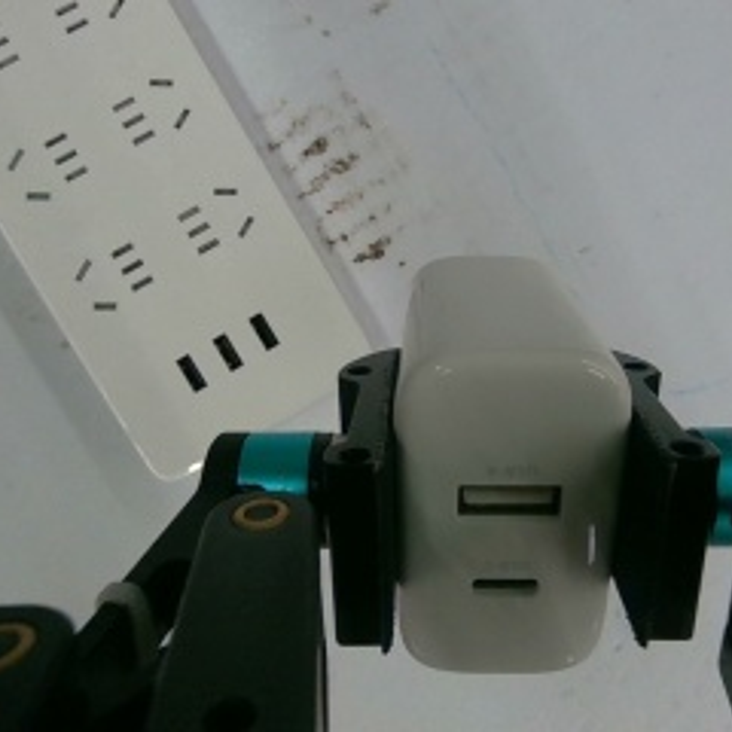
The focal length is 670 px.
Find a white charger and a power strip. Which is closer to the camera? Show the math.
White charger: at (510, 413), depth ≈ 8.4 cm
Power strip: at (65, 89), depth ≈ 21.9 cm
Comparison: 8.4 < 21.9
Answer: white charger
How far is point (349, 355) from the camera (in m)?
0.229
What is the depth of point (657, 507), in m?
0.080
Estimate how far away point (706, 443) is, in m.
0.080
